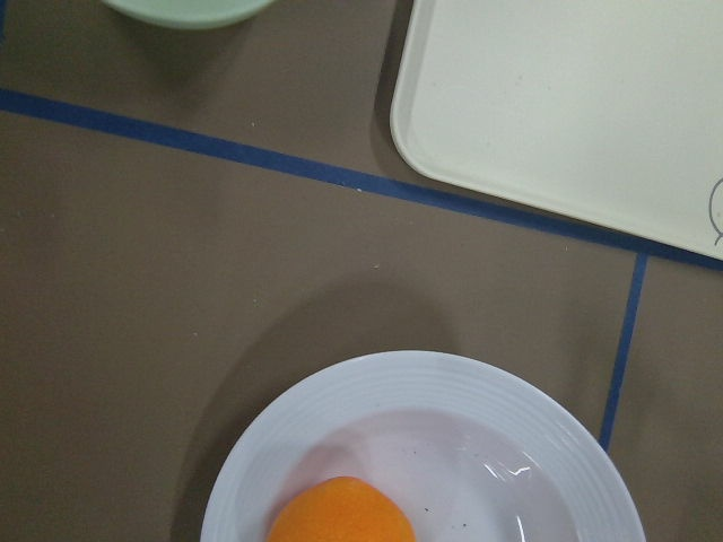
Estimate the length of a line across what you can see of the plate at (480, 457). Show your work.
Physical span ≈ 22.1 cm
Edge pixels: (234, 446), (599, 446)
Apparent span = 599 - 234 = 365 px
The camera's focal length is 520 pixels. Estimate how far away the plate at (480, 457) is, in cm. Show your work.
Depth = focal length · physical span / apparent span = 520 · 22.1 / 365 = 31.5 cm
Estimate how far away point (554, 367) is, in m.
0.35
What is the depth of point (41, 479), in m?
0.27
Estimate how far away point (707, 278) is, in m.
0.38
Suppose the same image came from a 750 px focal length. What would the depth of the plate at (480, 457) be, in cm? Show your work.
Depth = focal length · physical span / apparent span = 750 · 22.1 / 365 = 45.4 cm
